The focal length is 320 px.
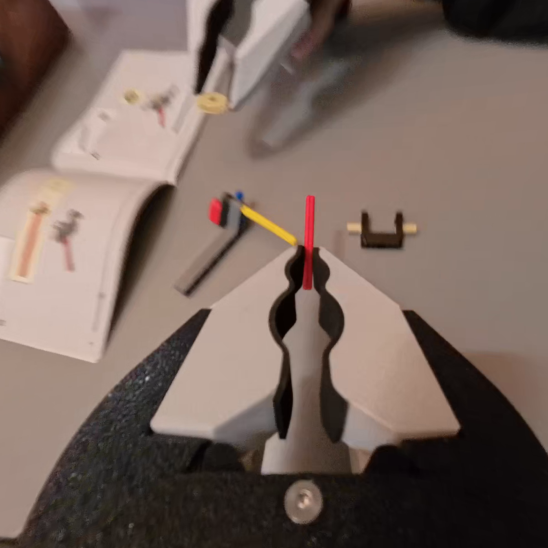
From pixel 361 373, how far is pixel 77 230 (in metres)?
0.20

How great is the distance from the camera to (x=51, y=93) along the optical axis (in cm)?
31.1

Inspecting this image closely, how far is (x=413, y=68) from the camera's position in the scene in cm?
23.6

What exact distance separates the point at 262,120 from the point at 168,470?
0.24m

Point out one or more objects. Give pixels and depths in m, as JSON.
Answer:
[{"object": "grey table", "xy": [459, 152], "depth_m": 0.198}, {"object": "thin red axle", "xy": [309, 230], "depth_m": 0.152}, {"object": "small assembly", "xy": [227, 230], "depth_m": 0.203}, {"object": "black U-shaped bracket", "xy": [381, 238], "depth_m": 0.178}, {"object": "open instruction booklet", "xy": [52, 266], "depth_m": 0.210}]

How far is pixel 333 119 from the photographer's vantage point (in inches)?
9.13

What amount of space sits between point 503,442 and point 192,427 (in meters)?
0.06

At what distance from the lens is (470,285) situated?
6.42 inches

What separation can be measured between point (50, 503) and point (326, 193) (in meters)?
0.19

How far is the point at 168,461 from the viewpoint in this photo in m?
0.06

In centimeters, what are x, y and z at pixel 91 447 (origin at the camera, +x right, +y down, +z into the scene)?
(-3.4, 3.3, 6.4)

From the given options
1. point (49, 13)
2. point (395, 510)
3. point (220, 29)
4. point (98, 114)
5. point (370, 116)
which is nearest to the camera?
point (395, 510)

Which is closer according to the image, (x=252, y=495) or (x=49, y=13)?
(x=252, y=495)

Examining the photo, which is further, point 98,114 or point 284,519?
point 98,114

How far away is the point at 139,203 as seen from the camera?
8.22 inches

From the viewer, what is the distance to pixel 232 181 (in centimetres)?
22.8

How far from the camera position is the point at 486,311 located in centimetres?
15.6

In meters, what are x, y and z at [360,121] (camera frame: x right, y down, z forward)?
(0.064, -0.110, 0.226)
